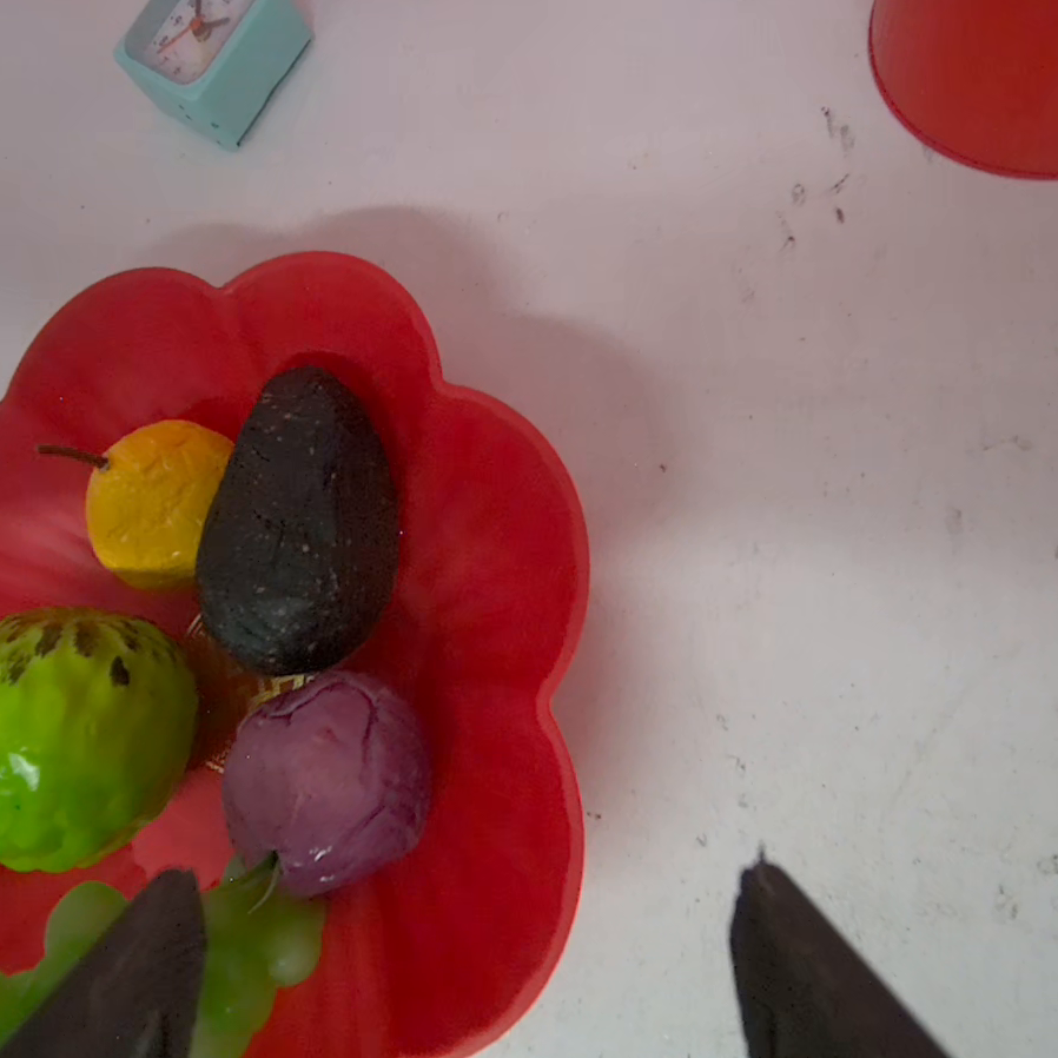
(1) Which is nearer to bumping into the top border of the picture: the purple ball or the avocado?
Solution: The avocado.
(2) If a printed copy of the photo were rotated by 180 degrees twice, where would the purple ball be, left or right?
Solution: Left.
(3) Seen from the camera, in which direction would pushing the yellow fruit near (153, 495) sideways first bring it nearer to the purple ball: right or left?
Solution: Right.
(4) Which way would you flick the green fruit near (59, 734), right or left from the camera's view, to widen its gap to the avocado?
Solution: Left.
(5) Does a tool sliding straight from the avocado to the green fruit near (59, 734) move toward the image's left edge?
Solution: Yes.
